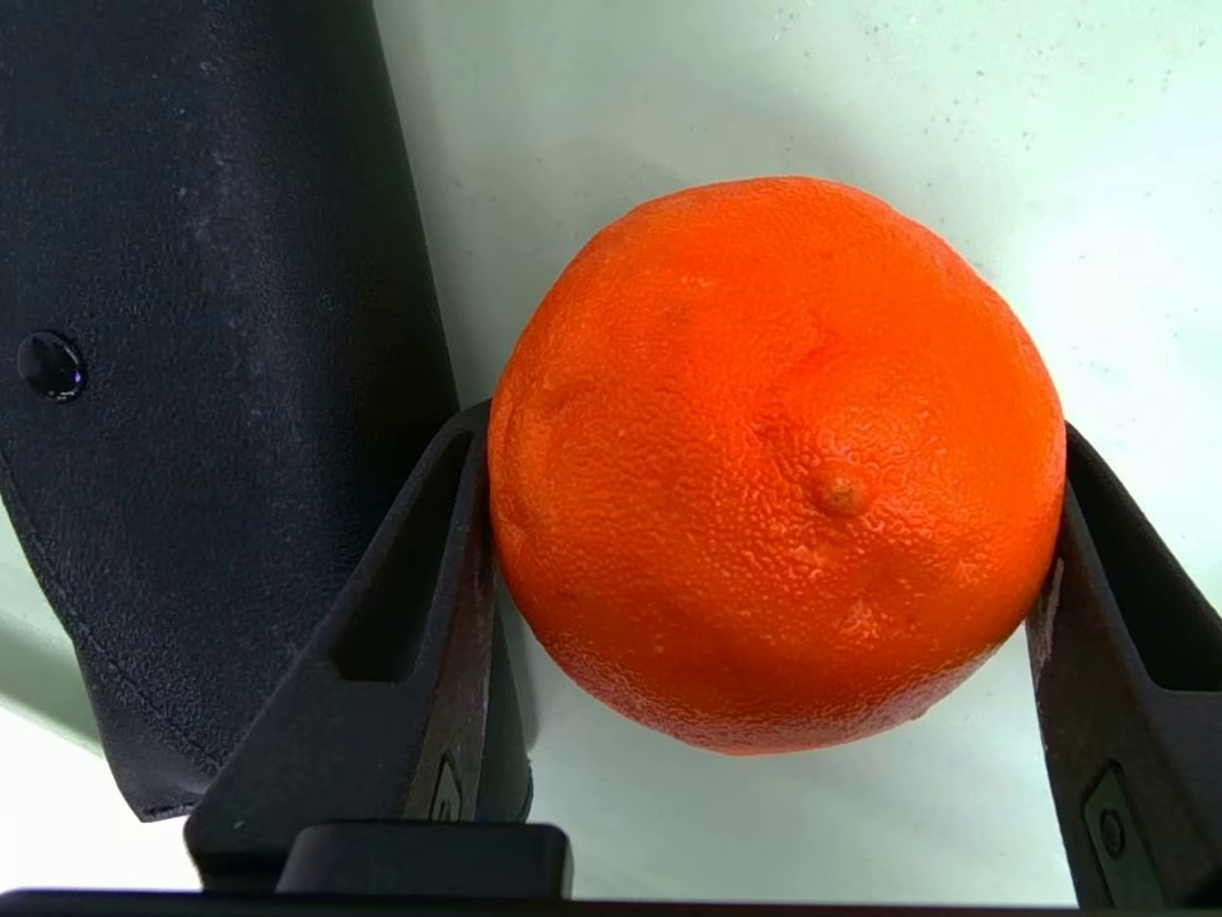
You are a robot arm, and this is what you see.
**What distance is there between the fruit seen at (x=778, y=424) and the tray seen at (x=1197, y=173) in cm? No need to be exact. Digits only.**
11

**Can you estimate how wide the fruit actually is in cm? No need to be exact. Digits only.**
6

